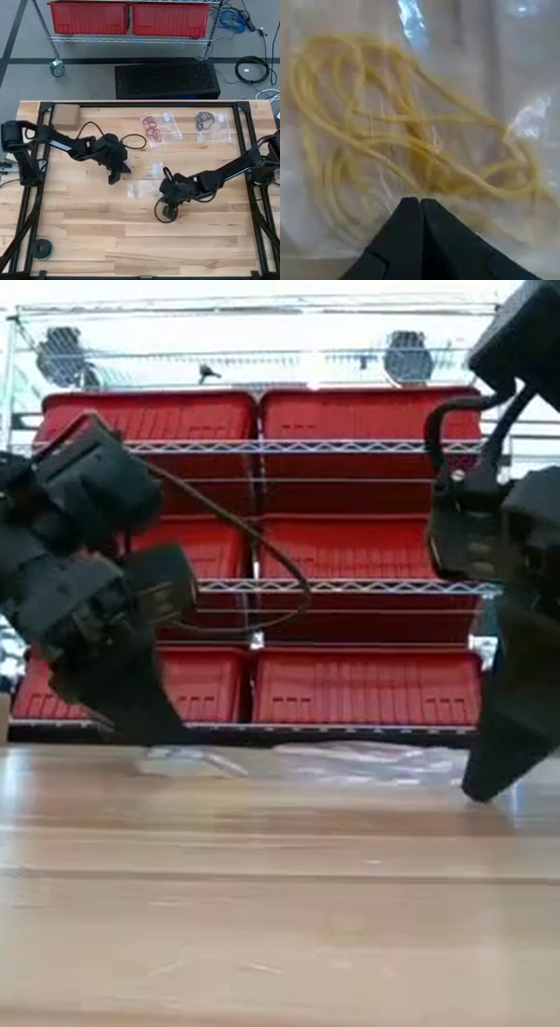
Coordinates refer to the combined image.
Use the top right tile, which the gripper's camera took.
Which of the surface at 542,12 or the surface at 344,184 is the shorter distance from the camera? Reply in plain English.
The surface at 344,184 is closer to the camera.
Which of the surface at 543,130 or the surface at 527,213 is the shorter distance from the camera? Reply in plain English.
The surface at 527,213 is closer to the camera.
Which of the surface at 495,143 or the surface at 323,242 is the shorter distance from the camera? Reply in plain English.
The surface at 323,242 is closer to the camera.
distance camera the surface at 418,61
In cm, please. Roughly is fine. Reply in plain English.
Estimated at 14 centimetres.
